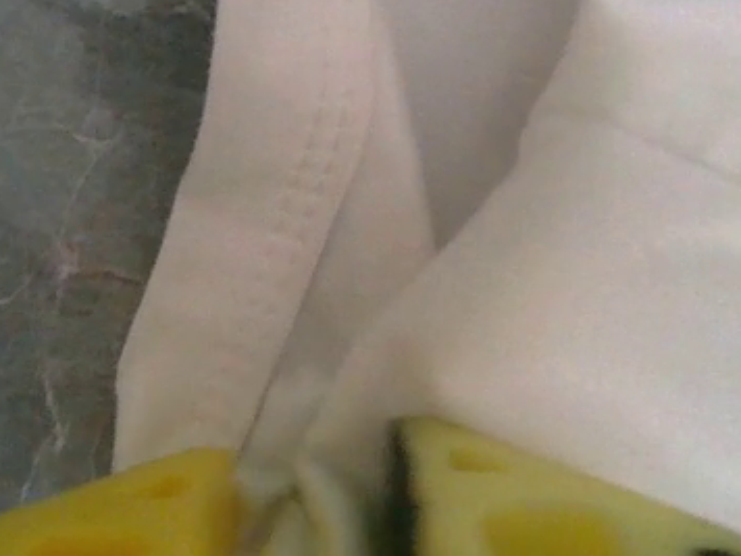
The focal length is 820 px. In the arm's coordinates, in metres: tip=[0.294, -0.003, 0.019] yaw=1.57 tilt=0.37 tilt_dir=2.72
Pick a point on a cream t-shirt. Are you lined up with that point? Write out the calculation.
Cream t-shirt: at (727, 200)
Spot straight below the gripper: (310, 463)
Error right in the picture ~ 0.049 m
Error up in the picture ~ 0.028 m
Picture right, in the arm's axes = (cos(yaw), sin(yaw)) = (cos(1.57), sin(1.57)) = (0.001, 1.000)
Picture up, in the arm's axes = (-sin(yaw), cos(yaw)) = (-1.000, 0.001)
Move = error right * picture right + error up * picture up = 0.049 * (0.001, 1.000) + 0.028 * (-1.000, 0.001) = (-0.028, 0.049) m
Target = tip + move = (0.294, -0.003) + (-0.028, 0.049) = (0.266, 0.046) m
Length of the move = sqrt((-0.028)**2 + 0.049**2) = 0.056 m
Lined up (within 0.02 m)? 0.056 >= 0.02, so no
